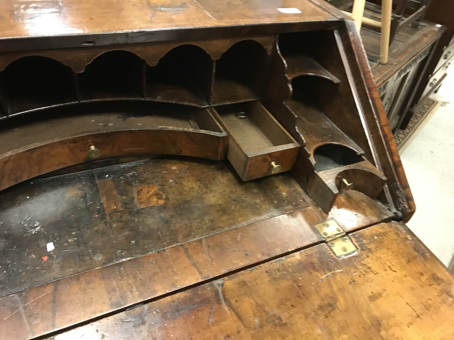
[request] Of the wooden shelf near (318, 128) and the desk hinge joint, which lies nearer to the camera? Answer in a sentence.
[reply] Depth-wise, of the wooden shelf near (318, 128) and the desk hinge joint, the nearer is the desk hinge joint.
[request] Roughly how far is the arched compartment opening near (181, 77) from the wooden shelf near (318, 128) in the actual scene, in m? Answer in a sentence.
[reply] As the crow flies, the arched compartment opening near (181, 77) to the wooden shelf near (318, 128) is 0.268 meters.
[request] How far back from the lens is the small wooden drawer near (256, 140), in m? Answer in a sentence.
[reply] The small wooden drawer near (256, 140) has a depth from the camera of 0.876 meters.
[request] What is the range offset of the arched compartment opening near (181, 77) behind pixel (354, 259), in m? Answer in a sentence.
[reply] Measured from the camera, the arched compartment opening near (181, 77) sits behind pixel (354, 259) by 0.148 meters.
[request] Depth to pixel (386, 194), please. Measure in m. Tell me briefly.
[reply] From the lens, pixel (386, 194) is about 0.815 meters away.
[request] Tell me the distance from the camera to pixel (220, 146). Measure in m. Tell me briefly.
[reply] Pixel (220, 146) appears at a camera distance of 0.809 meters.
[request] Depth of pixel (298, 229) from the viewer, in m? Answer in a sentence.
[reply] From where the picture was taken, pixel (298, 229) is about 0.761 meters away.
